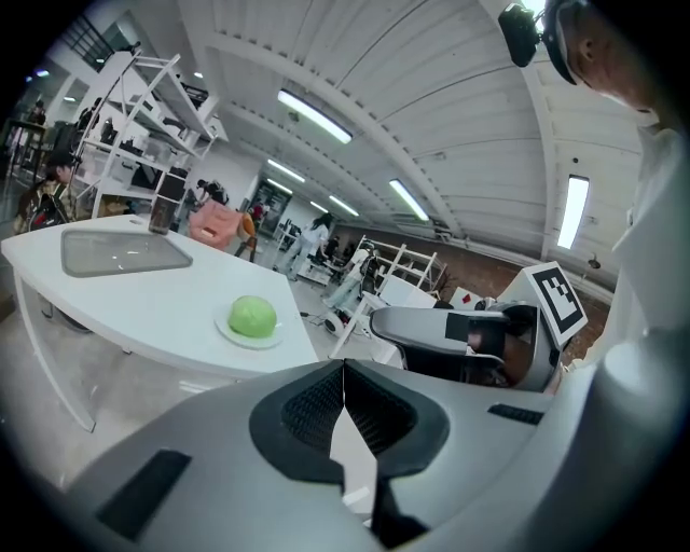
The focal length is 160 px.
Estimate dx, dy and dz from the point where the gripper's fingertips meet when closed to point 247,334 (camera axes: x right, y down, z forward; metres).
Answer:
(-0.192, 0.056, 0.167)

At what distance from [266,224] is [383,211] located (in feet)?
12.409

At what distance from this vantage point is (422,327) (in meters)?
0.107

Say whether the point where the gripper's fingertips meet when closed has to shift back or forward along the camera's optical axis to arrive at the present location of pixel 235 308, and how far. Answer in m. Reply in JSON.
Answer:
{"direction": "forward", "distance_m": 0.168}

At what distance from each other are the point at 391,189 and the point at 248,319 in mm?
4131

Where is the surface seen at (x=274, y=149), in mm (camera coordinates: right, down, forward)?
(-2015, -3753, 3823)

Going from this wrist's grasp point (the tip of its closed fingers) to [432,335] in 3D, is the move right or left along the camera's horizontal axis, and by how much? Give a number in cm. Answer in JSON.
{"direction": "right", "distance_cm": 5.4}

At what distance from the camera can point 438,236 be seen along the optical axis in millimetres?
3767

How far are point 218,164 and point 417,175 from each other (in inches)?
226.66

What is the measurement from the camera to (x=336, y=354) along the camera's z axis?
1723 millimetres

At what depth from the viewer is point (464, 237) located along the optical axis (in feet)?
11.276

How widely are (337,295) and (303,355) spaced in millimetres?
2631

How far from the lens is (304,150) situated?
3.170 metres

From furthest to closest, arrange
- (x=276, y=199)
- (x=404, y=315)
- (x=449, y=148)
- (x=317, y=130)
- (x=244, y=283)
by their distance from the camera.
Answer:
(x=276, y=199) → (x=317, y=130) → (x=449, y=148) → (x=244, y=283) → (x=404, y=315)

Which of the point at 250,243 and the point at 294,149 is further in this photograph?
the point at 294,149

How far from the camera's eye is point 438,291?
325.4 centimetres

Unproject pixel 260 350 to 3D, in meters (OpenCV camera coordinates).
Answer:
(-0.158, 0.139, 0.276)

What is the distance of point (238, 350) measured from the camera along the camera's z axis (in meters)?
0.246

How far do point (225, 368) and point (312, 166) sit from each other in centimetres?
521.6

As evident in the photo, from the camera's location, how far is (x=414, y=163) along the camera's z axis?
220.8 cm

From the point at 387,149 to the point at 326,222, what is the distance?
1.701 m

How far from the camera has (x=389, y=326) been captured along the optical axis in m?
0.119

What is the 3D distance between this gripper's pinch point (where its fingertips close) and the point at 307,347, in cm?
29.2

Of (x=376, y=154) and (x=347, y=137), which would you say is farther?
(x=376, y=154)

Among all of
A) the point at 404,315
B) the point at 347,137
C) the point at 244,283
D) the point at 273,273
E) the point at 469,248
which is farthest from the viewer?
the point at 469,248

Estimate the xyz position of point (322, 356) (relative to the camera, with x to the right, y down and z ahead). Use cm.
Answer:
(-21.3, 80.8, 157.6)

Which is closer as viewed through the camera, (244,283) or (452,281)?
(244,283)
